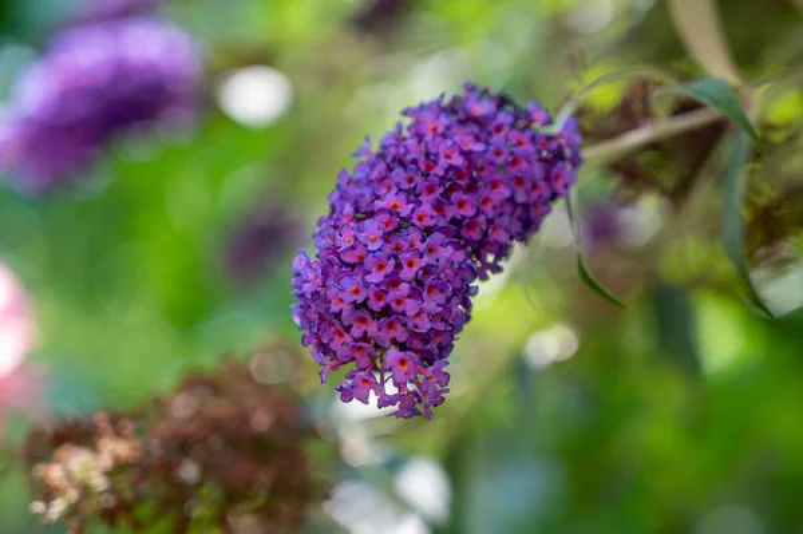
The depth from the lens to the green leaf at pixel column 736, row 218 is 47 centimetres.
